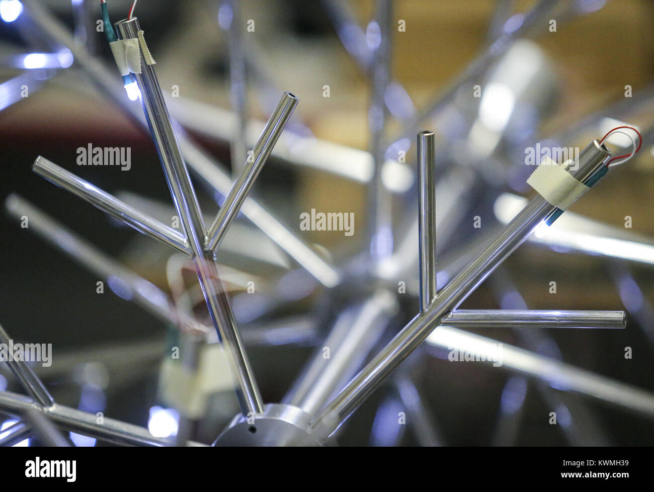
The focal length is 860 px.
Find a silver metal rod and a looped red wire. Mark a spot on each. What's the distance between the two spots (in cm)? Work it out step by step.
Silver metal rod: at (194, 226), depth: about 45.9 cm
Looped red wire: at (625, 154), depth: about 47.2 cm
Gap in the image plane: about 23.7 cm
Depth gap = 47.2 - 45.9 = 1.3 cm
Straight-line distance = sqrt(gap in the image plane^2 + depth gap^2) = sqrt(23.7^2 + 1.3^2) = 23.7 cm
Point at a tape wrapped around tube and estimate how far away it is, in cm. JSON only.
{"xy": [556, 184], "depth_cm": 41.8}
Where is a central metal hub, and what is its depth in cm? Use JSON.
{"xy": [270, 428], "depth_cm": 46.4}
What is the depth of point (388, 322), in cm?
65.6
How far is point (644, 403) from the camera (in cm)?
66.2
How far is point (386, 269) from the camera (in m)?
0.677
